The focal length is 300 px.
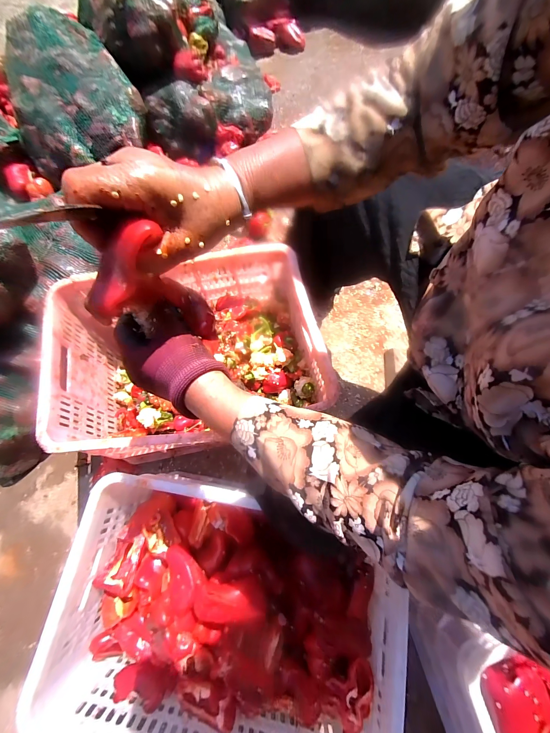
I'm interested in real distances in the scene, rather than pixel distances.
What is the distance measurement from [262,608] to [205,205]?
0.54 m

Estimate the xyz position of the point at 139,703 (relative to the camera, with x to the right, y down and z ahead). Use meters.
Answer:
(-0.210, 0.524, 0.462)

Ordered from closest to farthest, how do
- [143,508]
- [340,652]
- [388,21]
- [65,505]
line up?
[340,652] → [143,508] → [65,505] → [388,21]

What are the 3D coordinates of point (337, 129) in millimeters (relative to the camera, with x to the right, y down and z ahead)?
(53, -204, 255)

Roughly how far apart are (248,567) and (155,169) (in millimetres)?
550

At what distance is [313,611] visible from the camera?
1.614ft

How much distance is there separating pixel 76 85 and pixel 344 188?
1.11 meters

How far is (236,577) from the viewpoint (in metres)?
0.47

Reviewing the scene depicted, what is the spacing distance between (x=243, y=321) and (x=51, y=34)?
45.21 inches

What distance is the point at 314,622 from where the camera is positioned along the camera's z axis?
48.2 cm

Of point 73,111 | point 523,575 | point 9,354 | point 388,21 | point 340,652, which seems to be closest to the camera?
point 523,575

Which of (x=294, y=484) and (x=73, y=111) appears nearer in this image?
(x=294, y=484)

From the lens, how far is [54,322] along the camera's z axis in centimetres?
59.4

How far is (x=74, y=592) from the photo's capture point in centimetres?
47.4

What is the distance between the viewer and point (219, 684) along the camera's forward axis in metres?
0.46

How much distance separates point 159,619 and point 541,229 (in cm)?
68.0

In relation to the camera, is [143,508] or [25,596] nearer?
[143,508]

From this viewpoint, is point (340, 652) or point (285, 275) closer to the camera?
point (340, 652)

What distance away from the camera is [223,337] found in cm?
64.5

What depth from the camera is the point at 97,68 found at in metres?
0.88

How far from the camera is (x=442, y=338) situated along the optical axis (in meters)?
0.29

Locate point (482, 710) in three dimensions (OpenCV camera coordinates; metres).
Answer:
(0.286, 0.475, 0.409)

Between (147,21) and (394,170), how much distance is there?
107.0 centimetres
